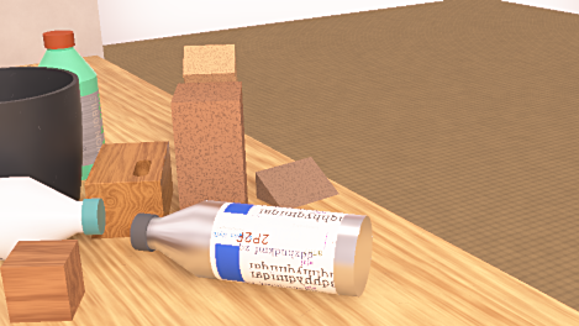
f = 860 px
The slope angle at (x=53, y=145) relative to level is 85°.
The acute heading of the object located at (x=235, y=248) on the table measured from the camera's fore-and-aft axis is 71°.
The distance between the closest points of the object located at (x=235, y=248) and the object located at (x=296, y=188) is 10.9 cm.
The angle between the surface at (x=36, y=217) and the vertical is 20°.
